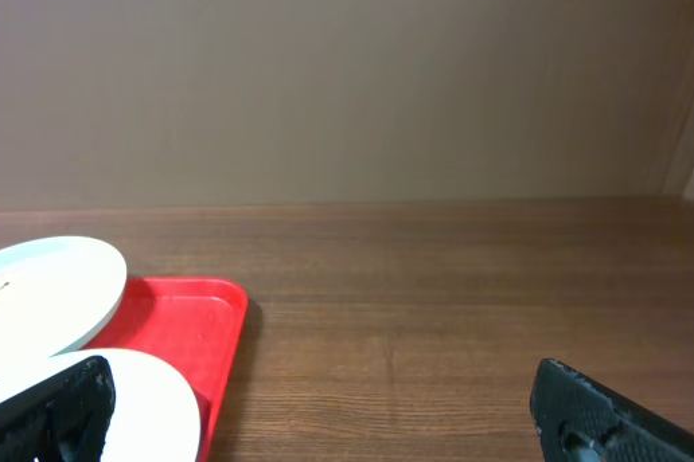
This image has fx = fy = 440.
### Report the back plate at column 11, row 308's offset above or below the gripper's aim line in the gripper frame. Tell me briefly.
Go 174 mm down.

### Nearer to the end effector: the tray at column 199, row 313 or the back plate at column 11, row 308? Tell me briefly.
The tray is closer.

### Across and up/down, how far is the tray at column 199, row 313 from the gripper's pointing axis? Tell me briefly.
It's 116 mm left and 176 mm down.

